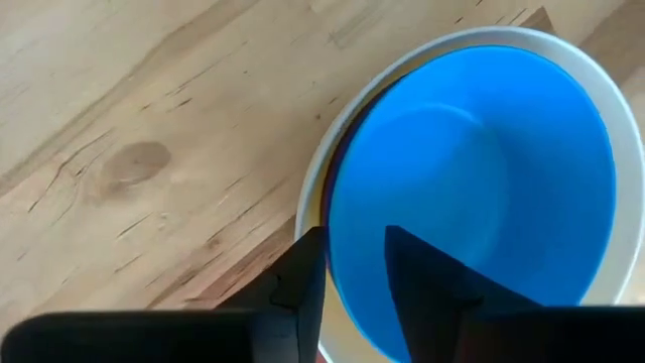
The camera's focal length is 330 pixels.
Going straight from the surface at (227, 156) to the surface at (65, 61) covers 3 in.
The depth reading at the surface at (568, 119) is 5 in.
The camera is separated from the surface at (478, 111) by 6 in.
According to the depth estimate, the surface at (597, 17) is 8 in from the camera.
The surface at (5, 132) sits 5 in from the camera.
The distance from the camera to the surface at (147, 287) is 6 in.
